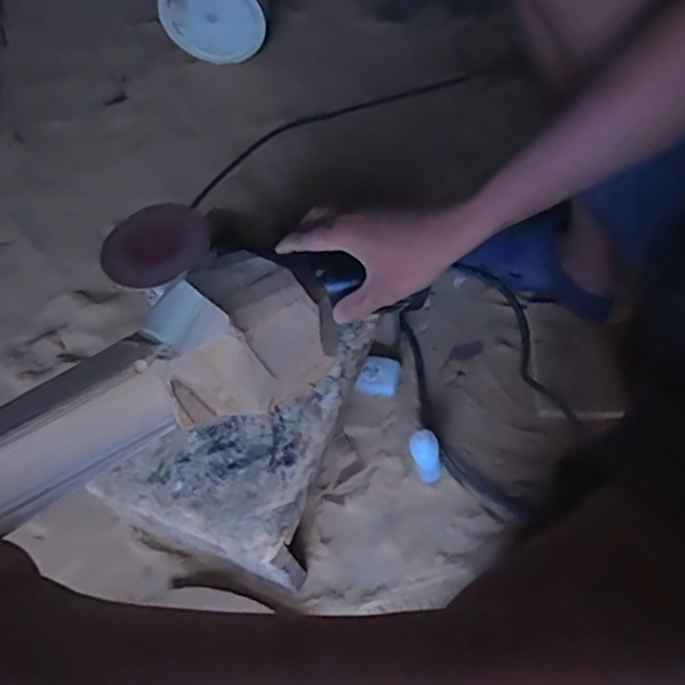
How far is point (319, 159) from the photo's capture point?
1022 mm

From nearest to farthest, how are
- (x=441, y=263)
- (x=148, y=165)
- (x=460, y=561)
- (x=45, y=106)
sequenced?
1. (x=441, y=263)
2. (x=460, y=561)
3. (x=148, y=165)
4. (x=45, y=106)

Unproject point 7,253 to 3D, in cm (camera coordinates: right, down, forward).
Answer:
(-47.5, -12.7, 92.9)

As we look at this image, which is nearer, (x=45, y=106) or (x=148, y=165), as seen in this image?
(x=148, y=165)

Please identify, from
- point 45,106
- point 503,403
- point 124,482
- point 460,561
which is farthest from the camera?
point 45,106

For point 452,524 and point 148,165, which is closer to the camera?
point 452,524

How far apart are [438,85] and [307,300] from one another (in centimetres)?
98.7

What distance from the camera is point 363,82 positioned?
1.097 meters

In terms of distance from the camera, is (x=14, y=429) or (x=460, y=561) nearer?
(x=14, y=429)

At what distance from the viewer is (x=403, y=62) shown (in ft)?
3.659

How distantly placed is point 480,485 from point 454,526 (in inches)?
1.96

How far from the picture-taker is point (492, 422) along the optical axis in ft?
2.424

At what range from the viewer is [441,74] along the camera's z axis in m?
1.090

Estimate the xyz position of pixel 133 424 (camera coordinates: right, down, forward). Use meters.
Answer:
(-0.060, 0.023, 0.190)

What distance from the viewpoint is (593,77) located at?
0.469 meters

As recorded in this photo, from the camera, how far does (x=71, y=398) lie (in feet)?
0.589

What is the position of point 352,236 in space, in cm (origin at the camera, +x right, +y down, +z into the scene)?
(0.8, -8.4, 51.5)

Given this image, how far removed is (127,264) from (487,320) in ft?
1.472

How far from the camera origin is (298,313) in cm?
19.9

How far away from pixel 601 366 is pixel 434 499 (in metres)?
0.239

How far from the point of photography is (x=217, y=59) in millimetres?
1142

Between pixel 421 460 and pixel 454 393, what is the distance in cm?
12.5

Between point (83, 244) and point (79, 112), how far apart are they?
305 mm
